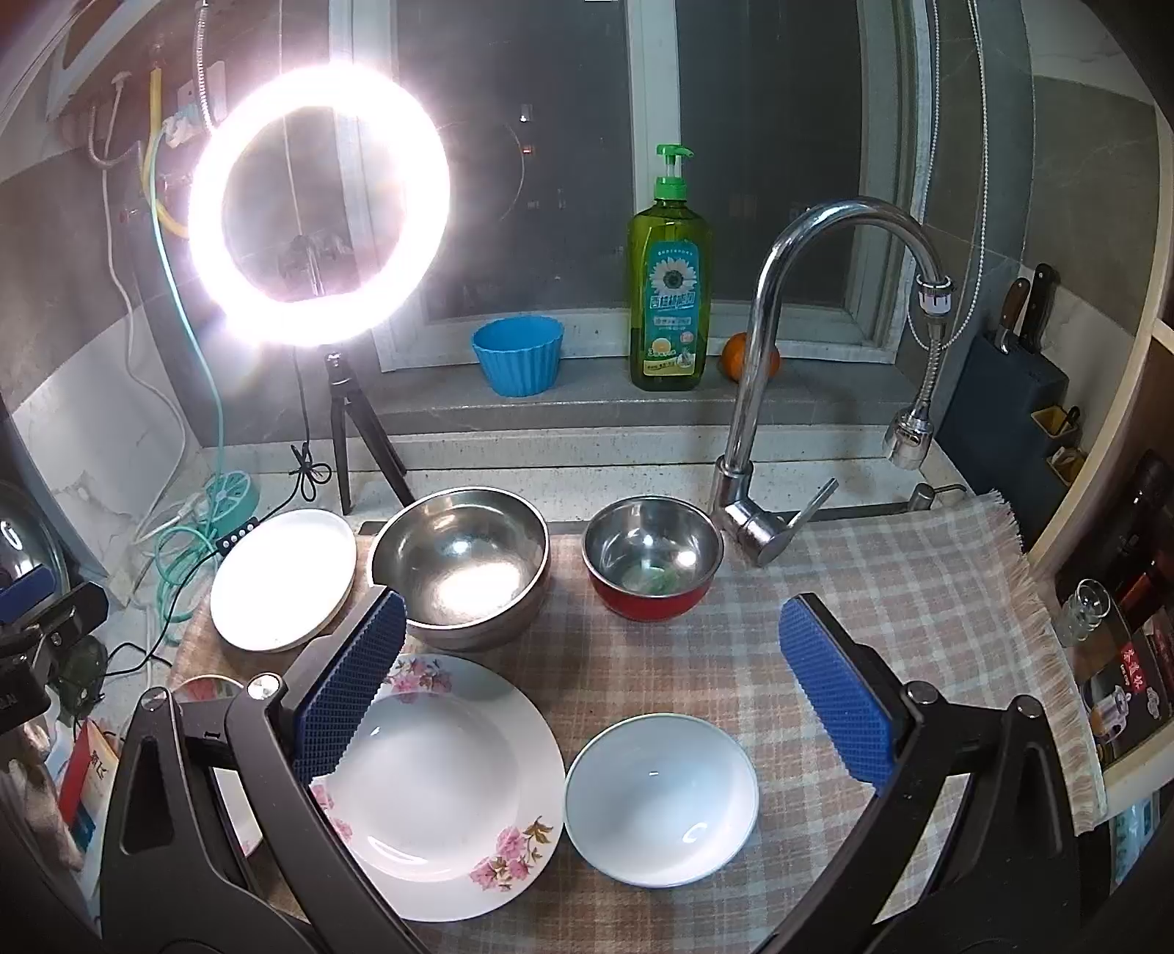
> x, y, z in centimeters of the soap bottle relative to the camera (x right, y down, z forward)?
(8.5, -17.7, 44.6)
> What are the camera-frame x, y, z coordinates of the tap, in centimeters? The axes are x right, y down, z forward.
(12.7, -8.9, 30.9)
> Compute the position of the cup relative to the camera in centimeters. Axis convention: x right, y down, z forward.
(-7.8, -11.8, 48.2)
